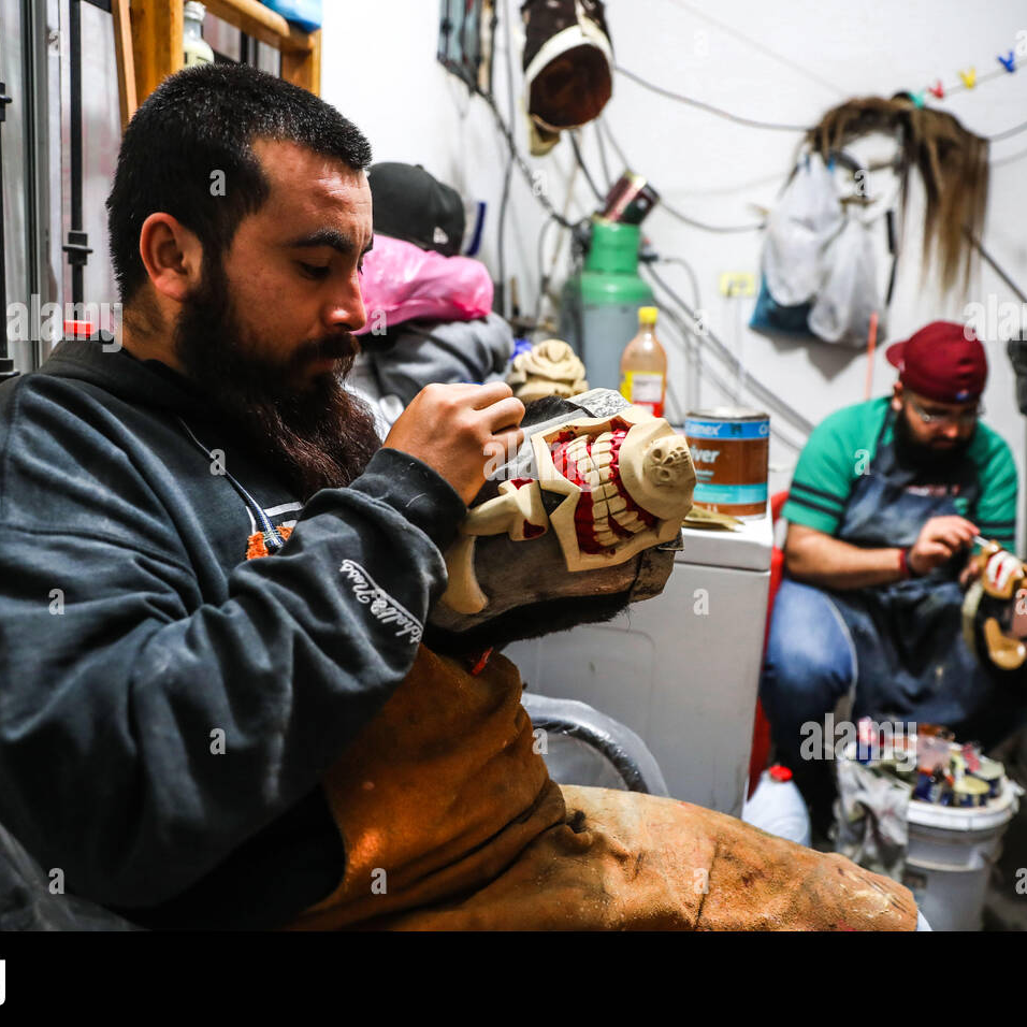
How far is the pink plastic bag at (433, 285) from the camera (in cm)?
175.0
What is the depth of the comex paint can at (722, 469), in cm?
175.4
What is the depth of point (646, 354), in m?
2.297
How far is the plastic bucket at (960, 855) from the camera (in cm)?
173.1
